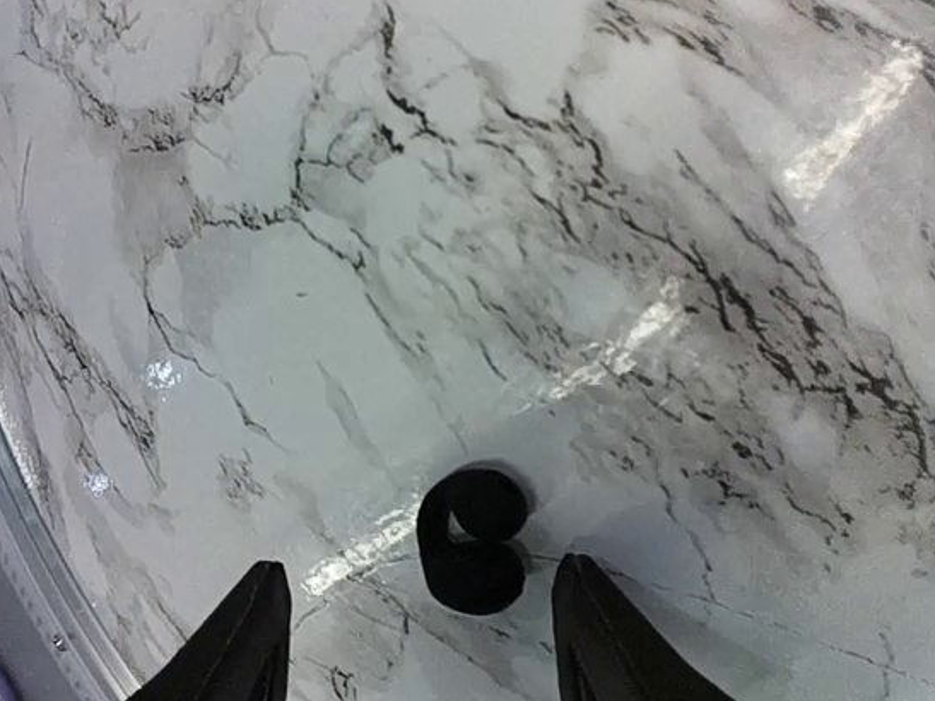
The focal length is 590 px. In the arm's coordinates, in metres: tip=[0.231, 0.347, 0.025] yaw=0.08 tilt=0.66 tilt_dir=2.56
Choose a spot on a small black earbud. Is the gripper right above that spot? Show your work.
Small black earbud: at (476, 577)
Going straight down, the gripper lands at: (444, 572)
Error right in the image ≈ 0.006 m
Error up in the image ≈ 0.000 m
Image right, in the arm's axes = (cos(yaw), sin(yaw)) = (cos(0.08), sin(0.08)) = (0.997, 0.080)
Image up, in the arm's axes = (-sin(yaw), cos(yaw)) = (-0.080, 0.997)
Move = error right × image right + error up × image up = 0.006 × (0.997, 0.080) + 0.000 × (-0.080, 0.997) = (0.006, 0.000) m
Goal = tip + move = (0.231, 0.347) + (0.006, 0.000) = (0.237, 0.347) m
Distance to move = √(0.006² + 0.000²) = 0.006 m
Lined up (within 0.02 m)? 0.006 < 0.02, so yes
